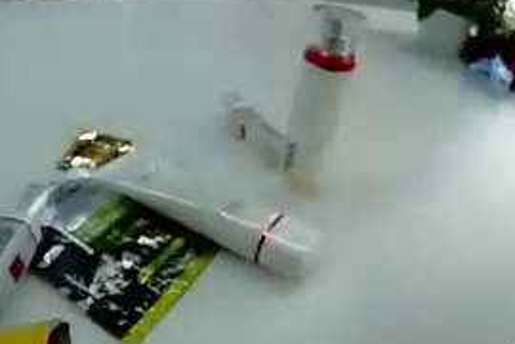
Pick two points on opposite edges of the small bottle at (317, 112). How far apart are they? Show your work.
Real size ~ 16.0 cm
Edge pixels: (301, 184), (341, 8)
Size in pixels = sqrt((341 - 301)**2 + (184 - 8)**2) = 180 px
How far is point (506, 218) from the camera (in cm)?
39.8
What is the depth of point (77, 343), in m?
0.197
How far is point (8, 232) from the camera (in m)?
0.216
